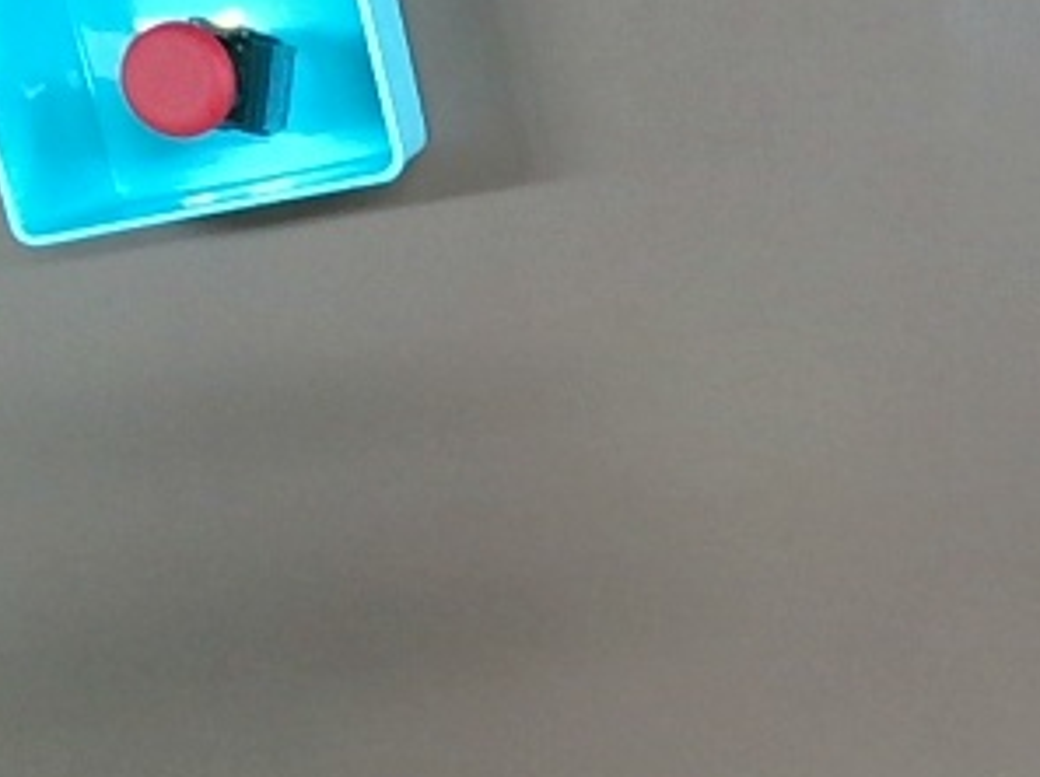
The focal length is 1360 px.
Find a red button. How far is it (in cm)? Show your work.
Location: (180, 75)
Edges: (138, 36), (222, 120)
Apparent span = sqrt((222 - 138)^2 + (120 - 36)^2) = 119 px
True span ≈ 3.8 cm
Distance from the camera = focal length * true span / apparent span = 1360 * 3.8 / 119 = 43.4 cm
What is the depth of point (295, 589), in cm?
58.2
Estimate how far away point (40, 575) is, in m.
0.58
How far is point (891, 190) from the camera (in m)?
0.54
